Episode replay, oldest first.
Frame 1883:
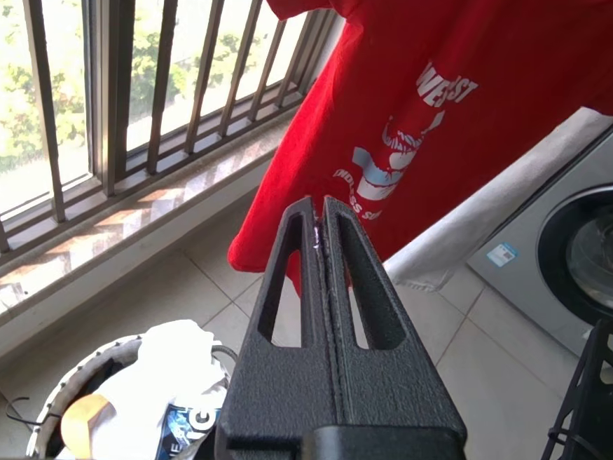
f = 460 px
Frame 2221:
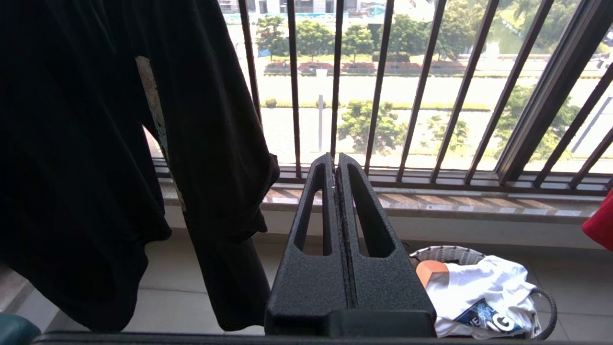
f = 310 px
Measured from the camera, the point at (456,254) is 3.1 feet away.
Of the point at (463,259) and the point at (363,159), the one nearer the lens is the point at (463,259).
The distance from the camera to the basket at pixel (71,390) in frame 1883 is 2.5 feet.
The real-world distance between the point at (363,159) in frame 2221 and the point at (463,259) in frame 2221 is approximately 2.5 feet.
